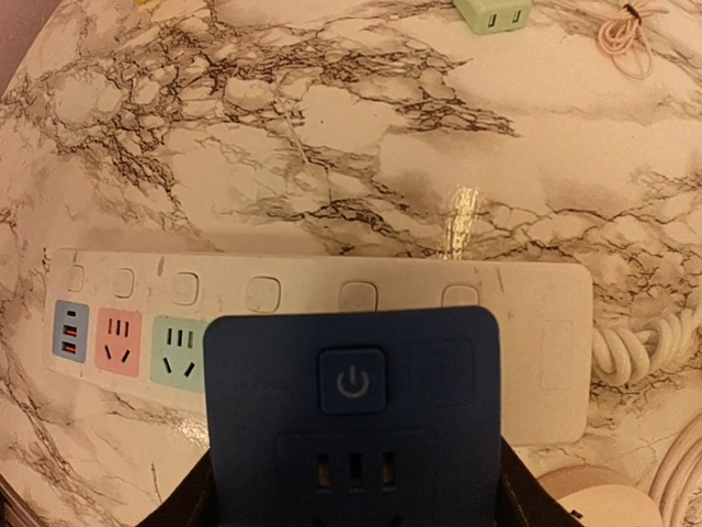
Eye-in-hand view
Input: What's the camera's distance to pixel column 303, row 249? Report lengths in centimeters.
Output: 19.5 cm
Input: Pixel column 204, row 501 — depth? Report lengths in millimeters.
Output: 64 mm
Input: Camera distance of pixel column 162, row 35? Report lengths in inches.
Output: 9.9 in
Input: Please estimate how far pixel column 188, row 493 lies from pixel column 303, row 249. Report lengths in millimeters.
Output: 142 mm
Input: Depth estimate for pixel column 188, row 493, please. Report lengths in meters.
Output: 0.064 m
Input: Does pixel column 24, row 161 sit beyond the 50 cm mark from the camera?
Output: nope
